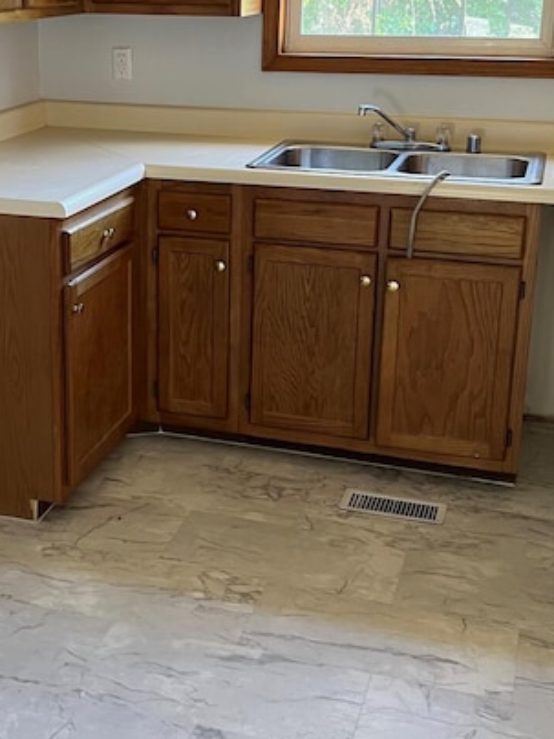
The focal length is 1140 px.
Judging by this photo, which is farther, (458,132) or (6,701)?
(458,132)

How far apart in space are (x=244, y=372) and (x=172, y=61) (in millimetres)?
1170

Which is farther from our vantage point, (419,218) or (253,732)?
(419,218)

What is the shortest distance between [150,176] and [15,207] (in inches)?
25.3

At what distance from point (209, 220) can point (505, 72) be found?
1063 mm

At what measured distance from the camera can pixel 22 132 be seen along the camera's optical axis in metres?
3.84

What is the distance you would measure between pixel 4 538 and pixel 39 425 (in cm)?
32

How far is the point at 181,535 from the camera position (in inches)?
123

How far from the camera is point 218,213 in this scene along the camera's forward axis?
3387 millimetres

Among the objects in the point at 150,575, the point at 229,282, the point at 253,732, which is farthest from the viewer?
the point at 229,282

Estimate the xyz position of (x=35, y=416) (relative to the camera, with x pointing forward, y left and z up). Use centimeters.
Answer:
(302, 65, -12)

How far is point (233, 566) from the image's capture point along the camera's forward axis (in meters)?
2.98

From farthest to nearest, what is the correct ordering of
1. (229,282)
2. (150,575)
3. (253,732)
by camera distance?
(229,282), (150,575), (253,732)

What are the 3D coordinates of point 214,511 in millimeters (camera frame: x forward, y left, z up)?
(3264, 179, -397)

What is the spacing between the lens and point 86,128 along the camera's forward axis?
399cm

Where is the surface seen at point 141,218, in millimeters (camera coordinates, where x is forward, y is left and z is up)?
(3428, 412, 460)

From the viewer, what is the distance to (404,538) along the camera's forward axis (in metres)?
3.17

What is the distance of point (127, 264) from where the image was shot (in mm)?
3391

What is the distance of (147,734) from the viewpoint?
2.35 meters

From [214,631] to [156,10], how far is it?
77.4 inches

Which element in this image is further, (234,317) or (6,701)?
(234,317)

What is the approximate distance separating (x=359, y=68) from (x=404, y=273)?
828mm

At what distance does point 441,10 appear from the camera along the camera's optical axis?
3.71 m
